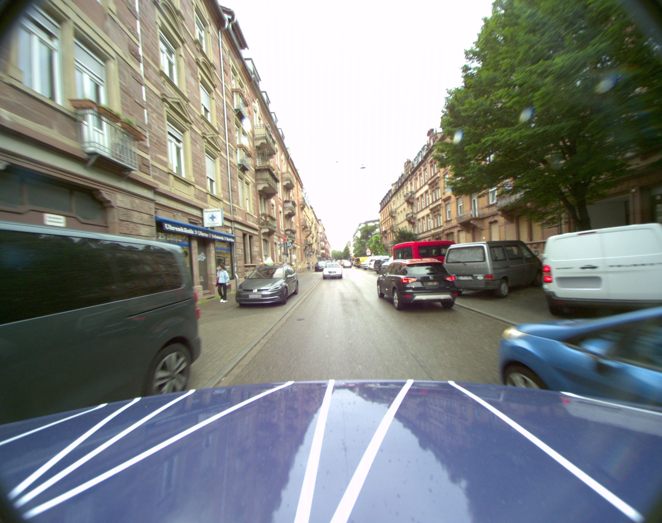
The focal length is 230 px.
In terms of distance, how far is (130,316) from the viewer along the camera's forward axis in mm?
2127

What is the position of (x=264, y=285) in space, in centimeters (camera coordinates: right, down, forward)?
(-245, 78, 838)

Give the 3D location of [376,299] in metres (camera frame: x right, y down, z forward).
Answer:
(1.90, 1.50, 9.90)

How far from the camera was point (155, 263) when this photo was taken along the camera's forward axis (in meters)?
2.62

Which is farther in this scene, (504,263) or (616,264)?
(504,263)

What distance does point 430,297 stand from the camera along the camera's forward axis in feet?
20.9

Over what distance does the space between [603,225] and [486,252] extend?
510 inches

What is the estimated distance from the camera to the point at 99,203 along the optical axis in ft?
19.0

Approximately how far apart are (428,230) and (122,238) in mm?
35377

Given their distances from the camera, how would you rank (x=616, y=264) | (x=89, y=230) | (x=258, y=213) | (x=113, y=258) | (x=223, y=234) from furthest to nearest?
1. (x=258, y=213)
2. (x=223, y=234)
3. (x=89, y=230)
4. (x=616, y=264)
5. (x=113, y=258)

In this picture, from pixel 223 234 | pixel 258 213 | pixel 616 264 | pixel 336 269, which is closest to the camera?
pixel 616 264

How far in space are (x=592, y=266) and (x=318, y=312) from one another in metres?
6.59

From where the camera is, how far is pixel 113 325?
6.41 ft

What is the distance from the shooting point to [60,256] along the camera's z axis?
1.74m

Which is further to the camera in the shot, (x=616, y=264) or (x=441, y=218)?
(x=441, y=218)

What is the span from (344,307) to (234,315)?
373 cm

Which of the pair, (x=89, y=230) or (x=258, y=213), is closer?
(x=89, y=230)

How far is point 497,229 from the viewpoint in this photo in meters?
20.6

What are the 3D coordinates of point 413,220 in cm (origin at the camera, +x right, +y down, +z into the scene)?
(1413, -759, 4028)

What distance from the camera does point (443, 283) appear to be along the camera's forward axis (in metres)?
6.31

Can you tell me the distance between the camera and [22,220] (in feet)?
14.7

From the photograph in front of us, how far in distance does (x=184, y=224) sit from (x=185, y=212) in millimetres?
504

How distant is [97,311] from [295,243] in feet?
93.4
